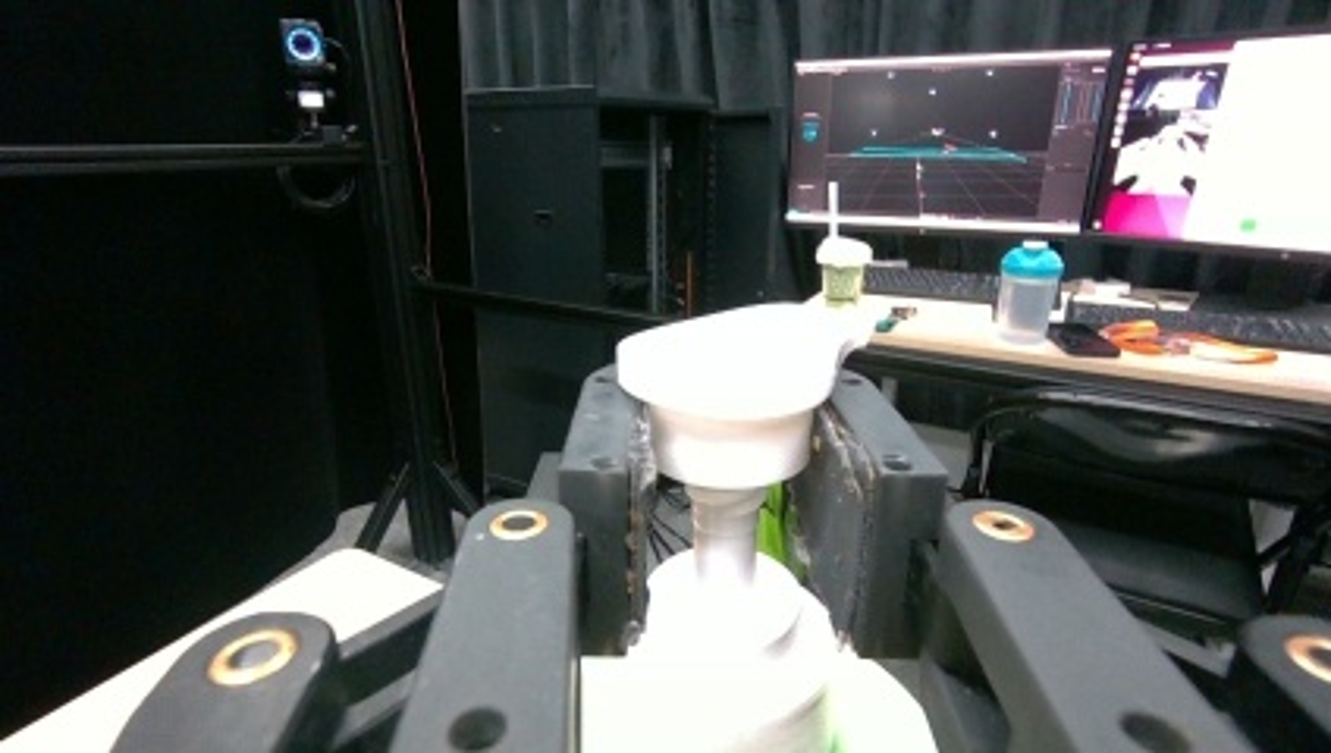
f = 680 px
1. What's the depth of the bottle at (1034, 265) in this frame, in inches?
41.2 inches.
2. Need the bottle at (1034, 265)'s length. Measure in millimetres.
162 millimetres.
